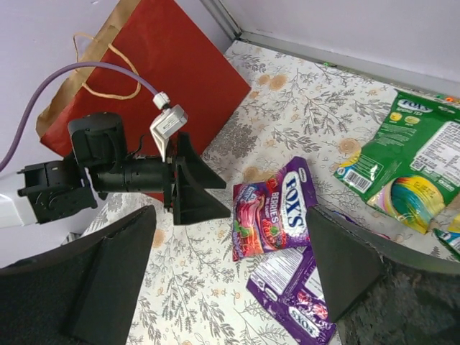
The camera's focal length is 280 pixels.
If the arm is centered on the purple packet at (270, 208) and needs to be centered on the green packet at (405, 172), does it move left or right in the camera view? right
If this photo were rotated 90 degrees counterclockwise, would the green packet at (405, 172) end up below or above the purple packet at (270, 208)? above
